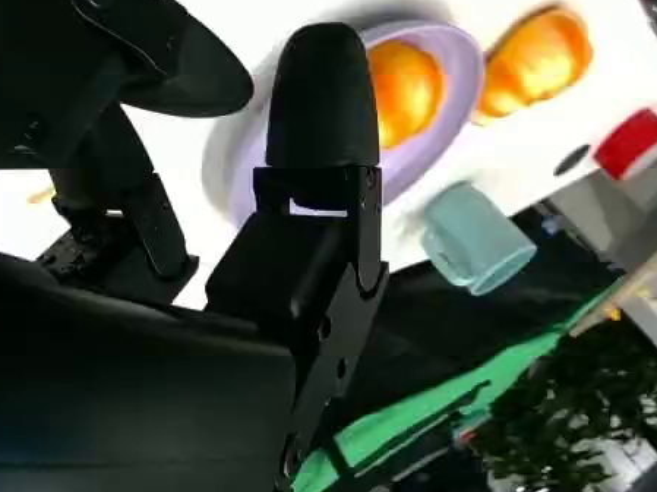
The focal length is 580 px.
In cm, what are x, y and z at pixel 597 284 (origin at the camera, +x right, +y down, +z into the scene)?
(56.0, 8.0, 121.6)

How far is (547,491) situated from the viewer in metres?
4.488

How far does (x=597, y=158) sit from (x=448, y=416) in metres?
0.721

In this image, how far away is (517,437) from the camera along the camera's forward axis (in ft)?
14.068

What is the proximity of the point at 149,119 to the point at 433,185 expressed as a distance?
0.329m

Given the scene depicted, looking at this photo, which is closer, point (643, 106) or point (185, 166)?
point (185, 166)

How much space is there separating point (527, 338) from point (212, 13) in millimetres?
987

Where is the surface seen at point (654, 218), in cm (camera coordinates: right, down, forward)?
(118.7, -10.0, 211.7)

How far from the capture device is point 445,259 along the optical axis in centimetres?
58.2

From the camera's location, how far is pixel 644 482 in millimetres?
4778

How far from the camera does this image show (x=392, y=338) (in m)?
0.988

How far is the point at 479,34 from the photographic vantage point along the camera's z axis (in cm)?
38.9

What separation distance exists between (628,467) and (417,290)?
14.613 ft

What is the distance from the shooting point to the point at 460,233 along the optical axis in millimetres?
567

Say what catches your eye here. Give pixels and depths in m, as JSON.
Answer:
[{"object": "plate", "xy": [442, 141], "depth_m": 0.435}]

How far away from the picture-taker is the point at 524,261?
57.7 centimetres

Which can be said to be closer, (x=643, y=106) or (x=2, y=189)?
(x=2, y=189)

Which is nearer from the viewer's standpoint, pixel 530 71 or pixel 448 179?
pixel 530 71
